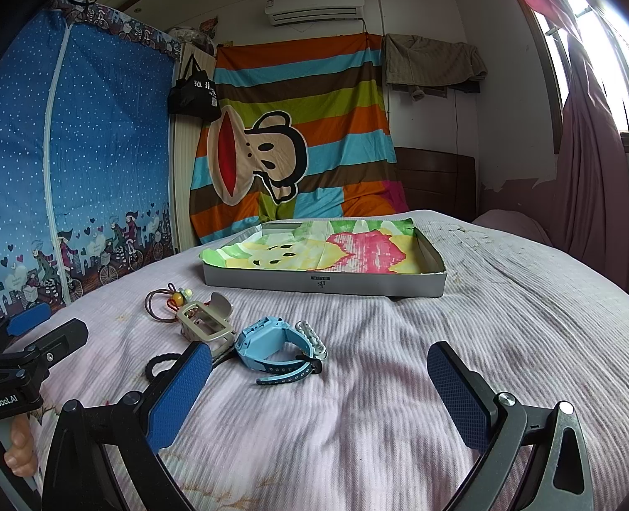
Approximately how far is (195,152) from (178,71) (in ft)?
1.865

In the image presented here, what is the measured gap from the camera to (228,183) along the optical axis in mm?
1420

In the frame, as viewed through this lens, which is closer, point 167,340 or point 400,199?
point 167,340

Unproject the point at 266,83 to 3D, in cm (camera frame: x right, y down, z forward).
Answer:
(-34.5, -123.9, 150.6)

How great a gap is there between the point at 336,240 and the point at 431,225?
0.224 metres

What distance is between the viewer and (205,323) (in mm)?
231

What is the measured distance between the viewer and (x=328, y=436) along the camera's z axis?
14.3cm

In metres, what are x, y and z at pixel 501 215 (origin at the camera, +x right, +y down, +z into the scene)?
(0.918, -0.211, 1.001)

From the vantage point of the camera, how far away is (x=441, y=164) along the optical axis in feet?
5.135

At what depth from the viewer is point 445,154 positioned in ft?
5.073

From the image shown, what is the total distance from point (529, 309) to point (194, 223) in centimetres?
161.5

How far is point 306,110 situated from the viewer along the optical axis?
5.134 feet

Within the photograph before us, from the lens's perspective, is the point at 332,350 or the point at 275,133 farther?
the point at 275,133

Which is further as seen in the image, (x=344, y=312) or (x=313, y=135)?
(x=313, y=135)

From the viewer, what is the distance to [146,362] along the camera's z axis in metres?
0.181

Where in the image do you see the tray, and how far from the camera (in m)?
[323,279], 0.315 m

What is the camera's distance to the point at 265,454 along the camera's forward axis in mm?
125

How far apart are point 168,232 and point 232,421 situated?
1.332m
